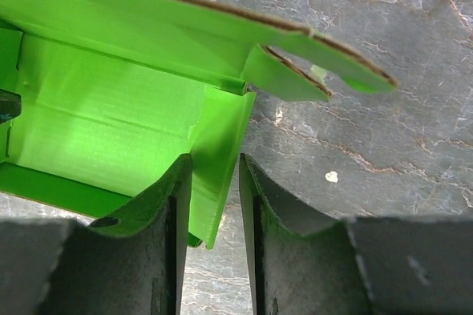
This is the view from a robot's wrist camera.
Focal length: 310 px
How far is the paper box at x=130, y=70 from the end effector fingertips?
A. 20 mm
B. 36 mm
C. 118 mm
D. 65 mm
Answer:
D.
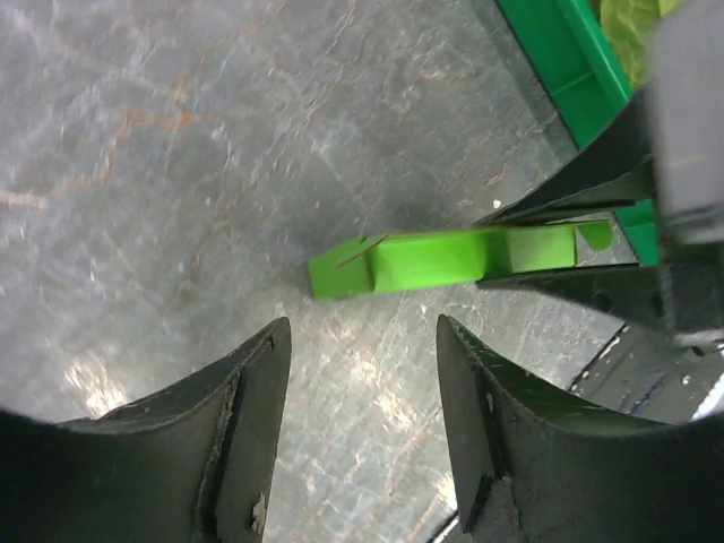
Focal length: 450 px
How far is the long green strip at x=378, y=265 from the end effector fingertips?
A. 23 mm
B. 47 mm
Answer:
B.
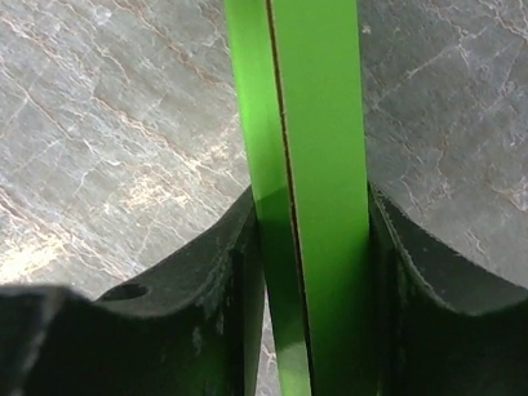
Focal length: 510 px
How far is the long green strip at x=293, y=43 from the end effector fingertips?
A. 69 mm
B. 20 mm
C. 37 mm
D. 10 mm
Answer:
A.
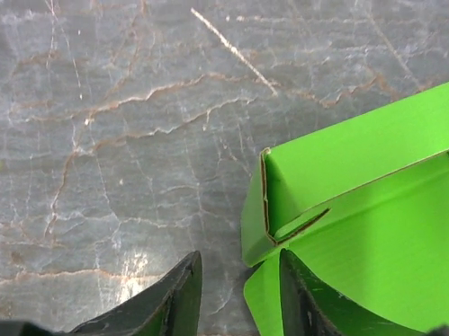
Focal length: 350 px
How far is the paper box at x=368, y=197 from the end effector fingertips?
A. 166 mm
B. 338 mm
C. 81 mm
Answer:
C.
